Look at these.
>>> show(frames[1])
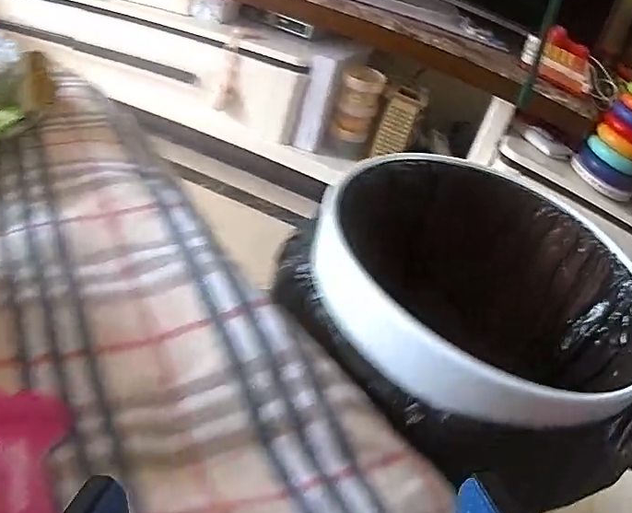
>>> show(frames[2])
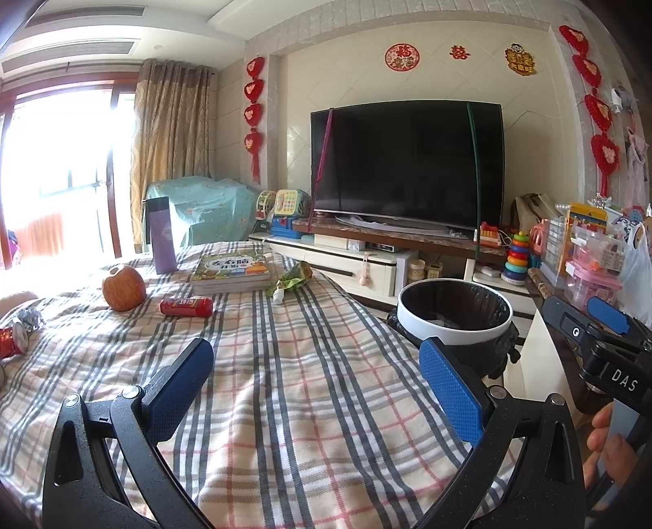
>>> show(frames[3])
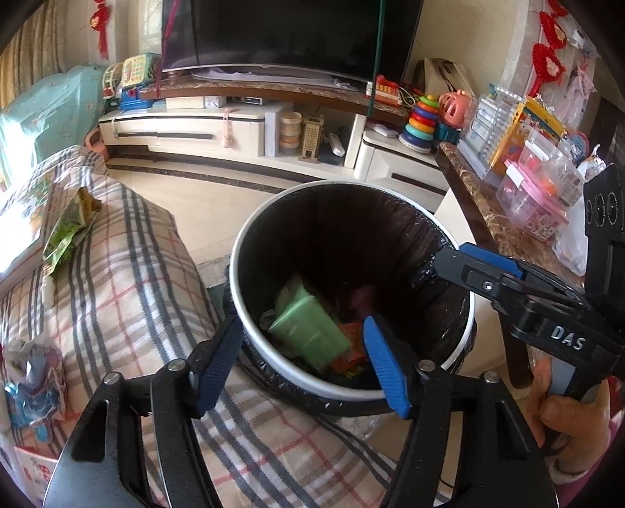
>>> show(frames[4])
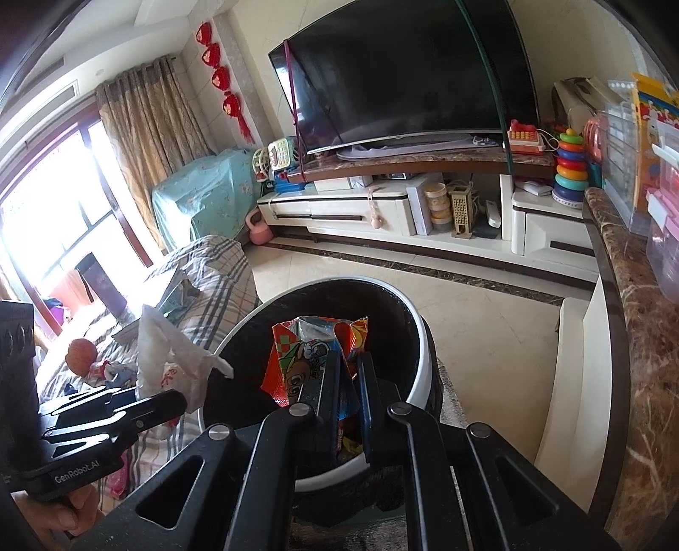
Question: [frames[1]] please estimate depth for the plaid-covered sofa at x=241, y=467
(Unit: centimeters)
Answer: Somewhere near 18.2 centimetres.

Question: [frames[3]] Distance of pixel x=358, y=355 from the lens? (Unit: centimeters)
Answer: I'd say 24.5 centimetres.

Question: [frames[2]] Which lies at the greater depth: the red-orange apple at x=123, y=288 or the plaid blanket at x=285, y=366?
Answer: The red-orange apple is the farther one.

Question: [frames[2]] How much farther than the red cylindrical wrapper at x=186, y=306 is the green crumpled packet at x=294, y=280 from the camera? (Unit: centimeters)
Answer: The gap is 9.4 centimetres.

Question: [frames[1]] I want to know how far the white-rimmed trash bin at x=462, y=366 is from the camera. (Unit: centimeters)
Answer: It's roughly 21.4 centimetres from the lens.

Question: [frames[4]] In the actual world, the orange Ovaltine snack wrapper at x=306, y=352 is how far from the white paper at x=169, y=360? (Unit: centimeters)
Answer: Roughly 10.0 centimetres.

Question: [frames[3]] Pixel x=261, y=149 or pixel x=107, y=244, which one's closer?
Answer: Pixel x=107, y=244 is nearer.

